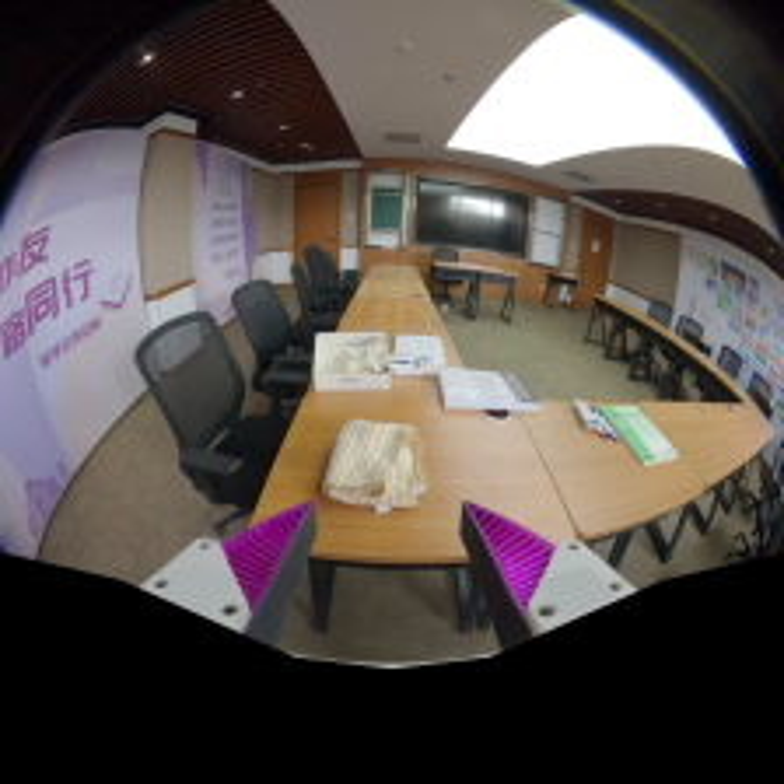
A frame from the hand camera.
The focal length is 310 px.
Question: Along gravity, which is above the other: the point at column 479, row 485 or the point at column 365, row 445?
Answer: The point at column 365, row 445

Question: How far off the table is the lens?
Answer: 0.435 metres

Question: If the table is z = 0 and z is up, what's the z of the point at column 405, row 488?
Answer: 0.039 metres

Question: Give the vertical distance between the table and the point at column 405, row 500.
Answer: 0.024 metres

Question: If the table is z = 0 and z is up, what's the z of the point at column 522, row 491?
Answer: 0.000 metres

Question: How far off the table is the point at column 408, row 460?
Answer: 0.046 metres

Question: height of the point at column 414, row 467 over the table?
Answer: 0.040 metres

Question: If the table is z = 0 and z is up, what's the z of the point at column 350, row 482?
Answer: 0.053 metres

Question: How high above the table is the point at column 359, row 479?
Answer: 0.056 metres

